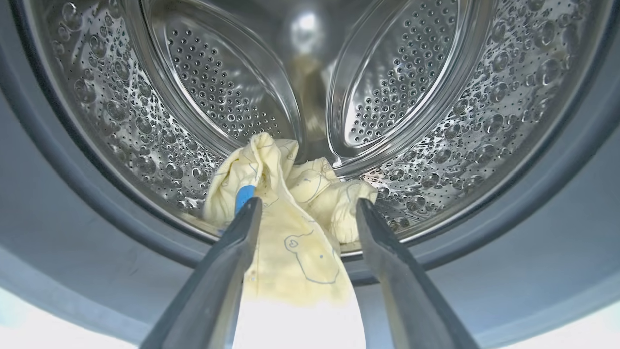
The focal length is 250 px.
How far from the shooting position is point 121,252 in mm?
153

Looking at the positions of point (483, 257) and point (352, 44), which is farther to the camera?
point (352, 44)

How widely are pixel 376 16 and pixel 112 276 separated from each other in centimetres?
45.0

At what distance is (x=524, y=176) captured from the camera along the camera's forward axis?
0.152 meters

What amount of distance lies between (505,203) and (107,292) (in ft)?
0.808

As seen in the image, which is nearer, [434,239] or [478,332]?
[478,332]

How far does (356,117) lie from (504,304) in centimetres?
38.5

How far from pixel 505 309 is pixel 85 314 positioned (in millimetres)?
228

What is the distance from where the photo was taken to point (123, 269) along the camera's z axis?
0.483 ft

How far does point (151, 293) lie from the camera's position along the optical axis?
151 mm

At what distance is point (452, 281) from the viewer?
0.164 meters

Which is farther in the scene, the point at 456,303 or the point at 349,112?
the point at 349,112

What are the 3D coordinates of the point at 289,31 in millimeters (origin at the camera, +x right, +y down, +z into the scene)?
(-30, -217, 366)

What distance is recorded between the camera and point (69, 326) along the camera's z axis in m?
0.136

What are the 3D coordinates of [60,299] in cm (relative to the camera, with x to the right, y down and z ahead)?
(-12.6, 6.3, 11.8)

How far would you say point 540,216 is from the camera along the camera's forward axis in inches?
5.53

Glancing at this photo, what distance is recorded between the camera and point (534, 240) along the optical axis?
13.9cm
